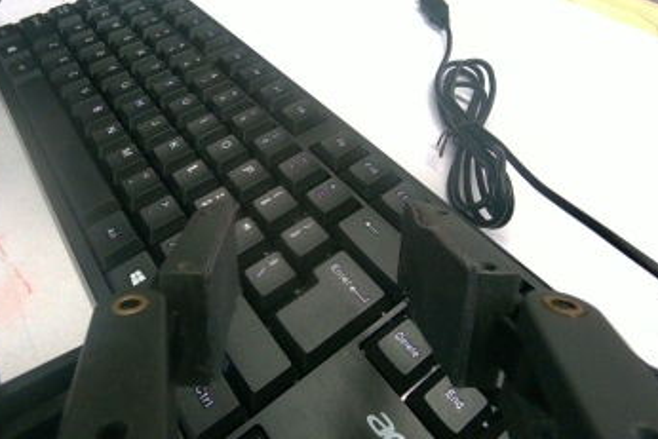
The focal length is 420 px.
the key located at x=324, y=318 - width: 2 centimeters.
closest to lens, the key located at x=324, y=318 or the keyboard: The key.
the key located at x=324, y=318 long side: 4 centimeters.
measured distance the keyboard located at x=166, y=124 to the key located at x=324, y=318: 12 centimeters.
